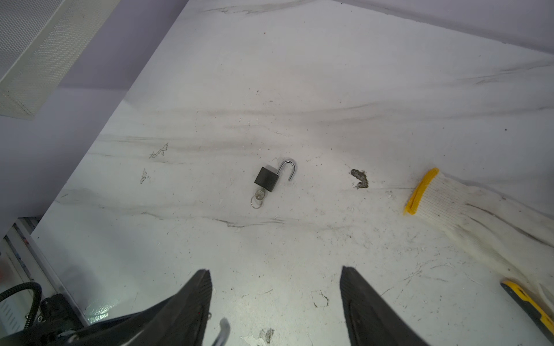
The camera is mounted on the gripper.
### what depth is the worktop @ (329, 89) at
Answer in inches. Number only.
13.2

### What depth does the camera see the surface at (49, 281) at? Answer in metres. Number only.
0.377

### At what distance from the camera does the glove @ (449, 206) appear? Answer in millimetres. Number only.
249

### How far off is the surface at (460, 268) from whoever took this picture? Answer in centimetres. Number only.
24.0

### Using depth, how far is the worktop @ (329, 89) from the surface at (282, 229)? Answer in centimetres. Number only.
23.4

